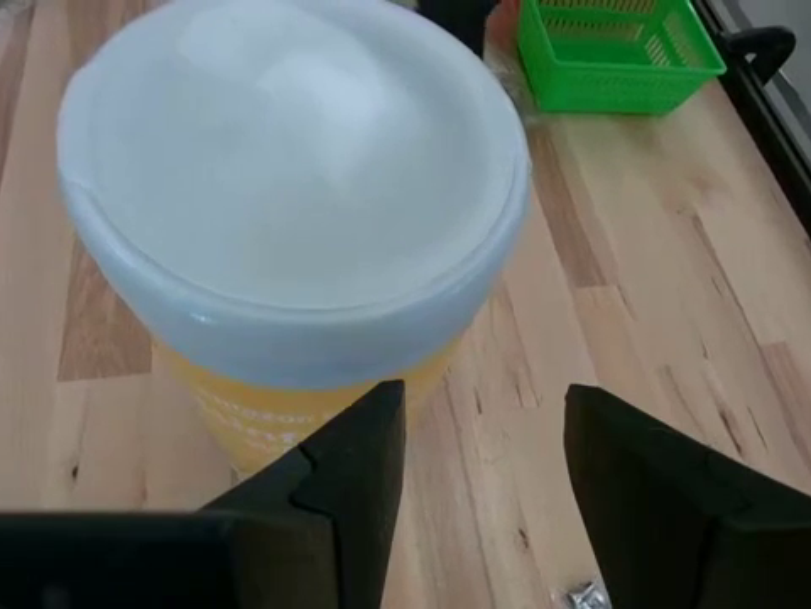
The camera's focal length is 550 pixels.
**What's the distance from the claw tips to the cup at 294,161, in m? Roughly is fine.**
About 0.07 m.

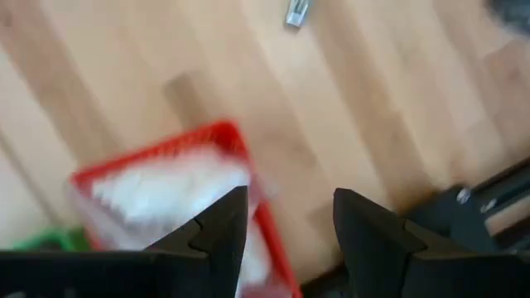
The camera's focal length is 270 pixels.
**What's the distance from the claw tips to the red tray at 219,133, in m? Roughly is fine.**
About 0.09 m.

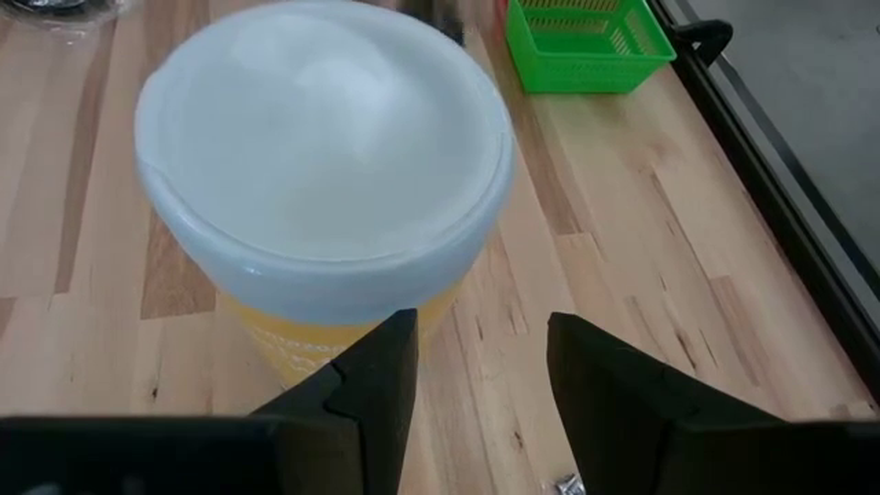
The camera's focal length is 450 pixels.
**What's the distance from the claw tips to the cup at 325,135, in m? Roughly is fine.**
About 0.07 m.

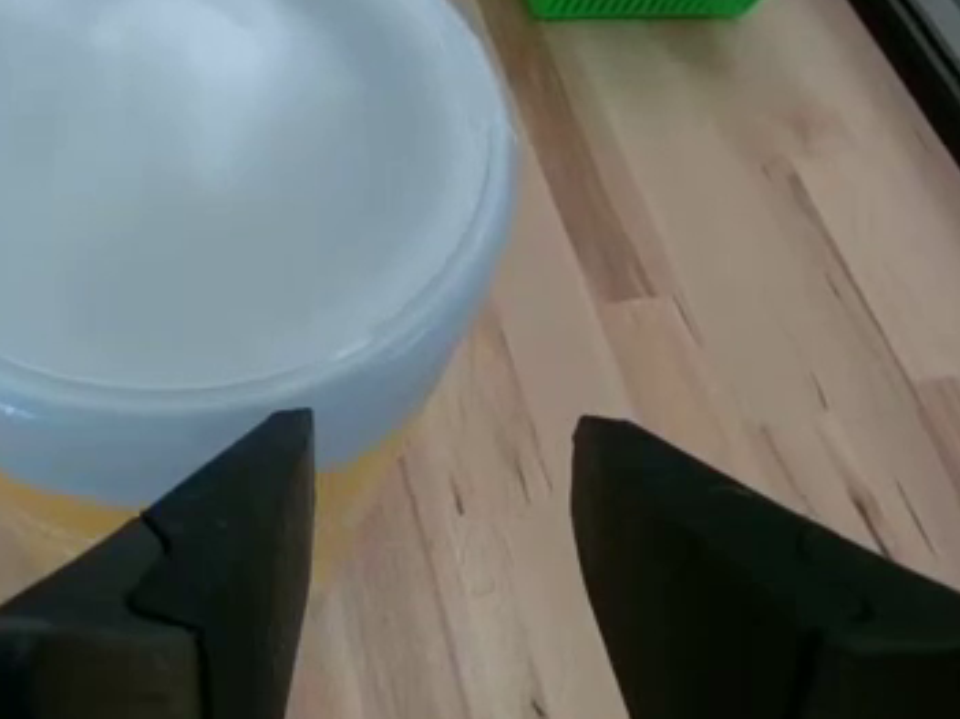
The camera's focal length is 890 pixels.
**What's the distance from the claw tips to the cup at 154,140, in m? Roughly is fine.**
About 0.06 m.

